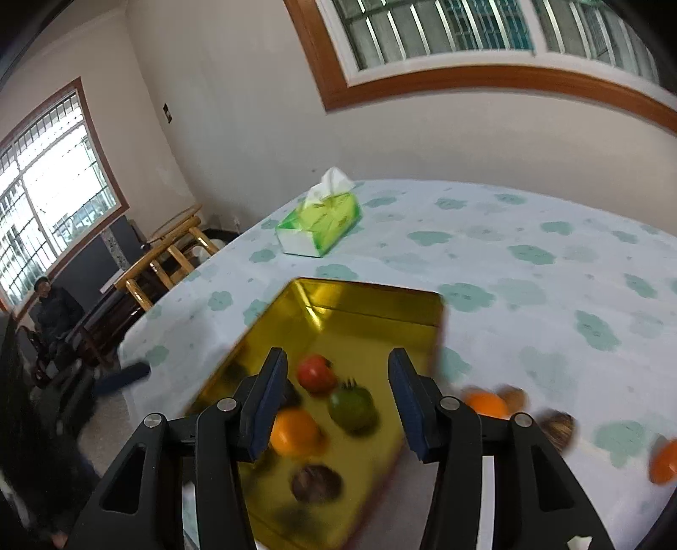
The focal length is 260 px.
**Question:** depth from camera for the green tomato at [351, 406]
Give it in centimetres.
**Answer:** 18.0

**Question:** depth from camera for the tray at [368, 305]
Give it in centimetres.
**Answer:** 26.9

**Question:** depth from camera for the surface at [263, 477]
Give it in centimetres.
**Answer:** 17.3

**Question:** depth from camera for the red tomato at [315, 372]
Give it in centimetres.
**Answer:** 22.0

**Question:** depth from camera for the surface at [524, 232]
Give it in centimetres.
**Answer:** 31.2

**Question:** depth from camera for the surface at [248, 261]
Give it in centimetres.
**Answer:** 48.3

